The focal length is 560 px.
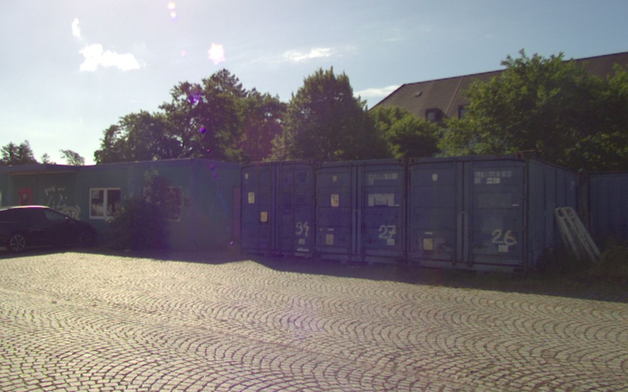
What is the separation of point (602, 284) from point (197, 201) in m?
11.1

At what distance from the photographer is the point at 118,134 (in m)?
49.2

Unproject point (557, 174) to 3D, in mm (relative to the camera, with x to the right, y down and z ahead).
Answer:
(6088, -533, 15501)

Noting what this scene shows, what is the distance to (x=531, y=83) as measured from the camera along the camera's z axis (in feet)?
99.7

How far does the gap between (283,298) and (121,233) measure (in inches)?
428

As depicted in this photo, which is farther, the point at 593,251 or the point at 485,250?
the point at 593,251

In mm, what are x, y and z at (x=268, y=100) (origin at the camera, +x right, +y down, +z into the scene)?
(-6652, -13241, 79383)

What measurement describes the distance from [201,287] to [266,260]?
5.47 metres

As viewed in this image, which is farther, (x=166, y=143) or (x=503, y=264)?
(x=166, y=143)

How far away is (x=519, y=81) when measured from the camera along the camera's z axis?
3231 centimetres

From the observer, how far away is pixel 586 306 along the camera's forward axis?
31.4 feet

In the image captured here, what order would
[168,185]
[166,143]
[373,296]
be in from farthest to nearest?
1. [166,143]
2. [168,185]
3. [373,296]

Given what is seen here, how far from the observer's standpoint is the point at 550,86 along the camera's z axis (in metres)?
29.9

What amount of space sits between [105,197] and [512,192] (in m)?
13.9

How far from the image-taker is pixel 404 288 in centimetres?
1111

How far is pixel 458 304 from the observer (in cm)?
924

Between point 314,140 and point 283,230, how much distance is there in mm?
27287

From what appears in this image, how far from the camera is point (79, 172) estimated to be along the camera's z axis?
2062 centimetres

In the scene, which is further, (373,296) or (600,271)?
(600,271)

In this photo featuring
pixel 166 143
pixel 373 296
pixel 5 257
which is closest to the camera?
pixel 373 296

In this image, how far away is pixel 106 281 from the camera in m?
11.1

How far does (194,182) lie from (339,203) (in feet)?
18.0

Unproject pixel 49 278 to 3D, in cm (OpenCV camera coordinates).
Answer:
(-567, 174, 1125)
